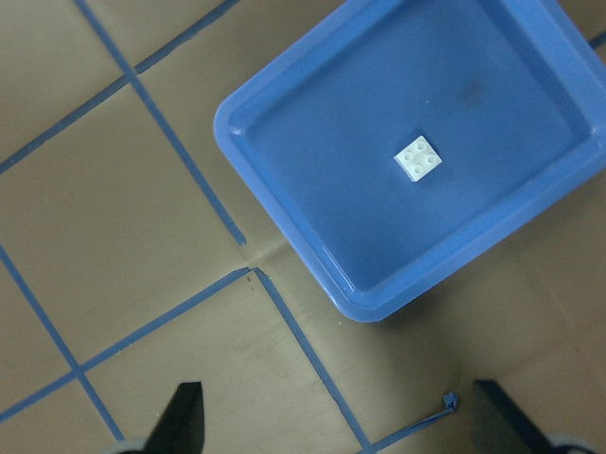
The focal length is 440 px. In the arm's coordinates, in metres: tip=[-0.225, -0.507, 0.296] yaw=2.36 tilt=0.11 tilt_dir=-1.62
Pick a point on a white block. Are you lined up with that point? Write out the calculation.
White block: pixel (418, 158)
Spot straight below the gripper: (340, 273)
Gap right in the image ~ 0.078 m
Gap up in the image ~ 0.116 m
Image right, in the arm's axes = (cos(yaw), sin(yaw)) = (cos(2.36), sin(2.36)) = (-0.710, 0.704)
Image up, in the arm's axes = (-sin(yaw), cos(yaw)) = (-0.704, -0.710)
Move = gap right * image right + gap up * image up = 0.078 * (-0.710, 0.704) + 0.116 * (-0.704, -0.710) = (-0.137, -0.027) m
New position = tip + move = (-0.225, -0.507) + (-0.137, -0.027) = (-0.362, -0.534) m
Length of the move = sqrt((-0.137)**2 + (-0.027)**2) = 0.140 m
Lined up (within 0.02 m)? 0.140 >= 0.02, so no
